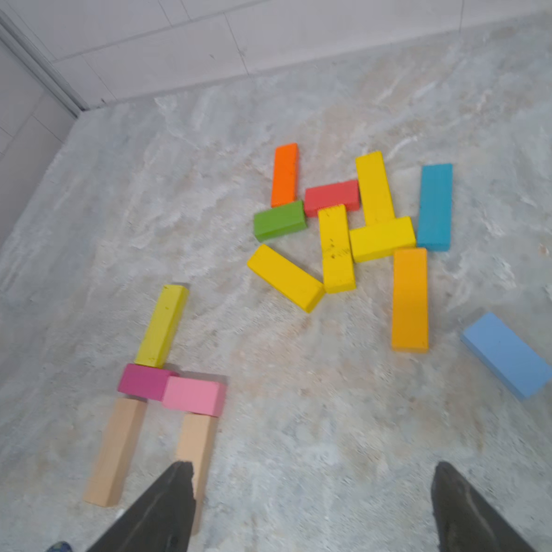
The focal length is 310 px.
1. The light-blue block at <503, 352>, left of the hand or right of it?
Right
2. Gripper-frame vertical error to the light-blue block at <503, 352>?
5.8 cm down
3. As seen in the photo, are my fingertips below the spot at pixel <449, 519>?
No
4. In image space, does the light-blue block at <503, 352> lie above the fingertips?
Yes
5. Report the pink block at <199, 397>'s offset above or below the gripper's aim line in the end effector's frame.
13.0 cm down
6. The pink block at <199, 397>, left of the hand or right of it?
Left
